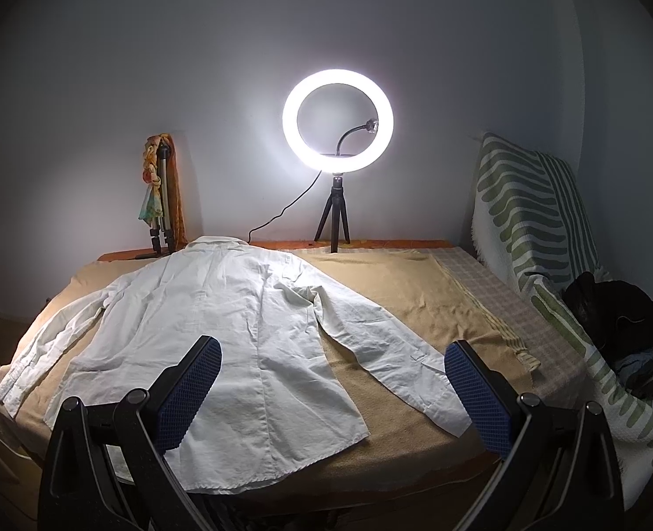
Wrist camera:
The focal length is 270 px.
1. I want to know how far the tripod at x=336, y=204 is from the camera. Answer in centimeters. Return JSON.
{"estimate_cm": 69.0}
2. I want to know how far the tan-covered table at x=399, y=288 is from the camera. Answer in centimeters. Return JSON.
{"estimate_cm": 56.6}
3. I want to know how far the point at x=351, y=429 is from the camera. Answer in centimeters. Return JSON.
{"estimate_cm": 28.3}
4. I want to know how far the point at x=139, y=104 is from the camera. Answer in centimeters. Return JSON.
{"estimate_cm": 49.3}
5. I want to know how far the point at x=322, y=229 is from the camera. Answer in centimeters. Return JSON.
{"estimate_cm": 74.9}
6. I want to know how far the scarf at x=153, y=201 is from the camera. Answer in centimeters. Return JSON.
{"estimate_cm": 58.7}
